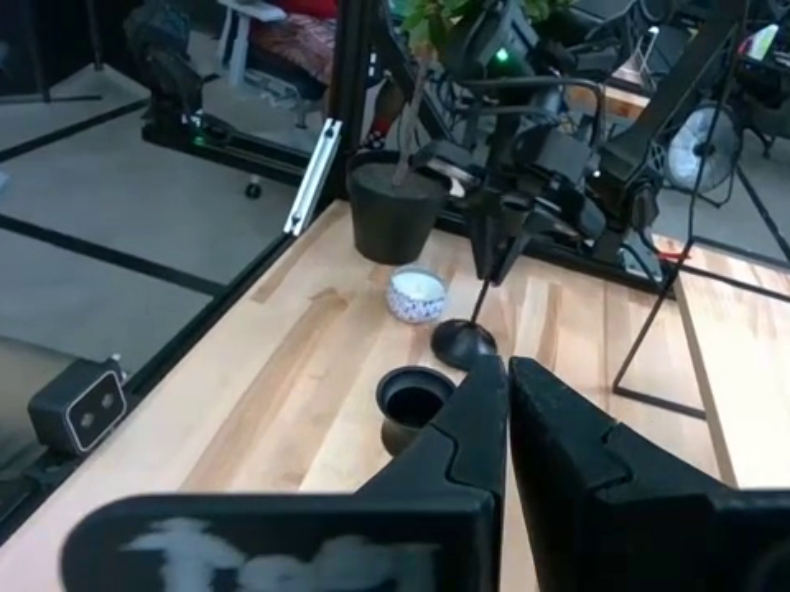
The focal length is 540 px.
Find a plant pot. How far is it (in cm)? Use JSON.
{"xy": [394, 211], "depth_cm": 57.1}
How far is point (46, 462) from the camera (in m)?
0.349
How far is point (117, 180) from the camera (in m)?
2.116
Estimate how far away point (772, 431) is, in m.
0.323
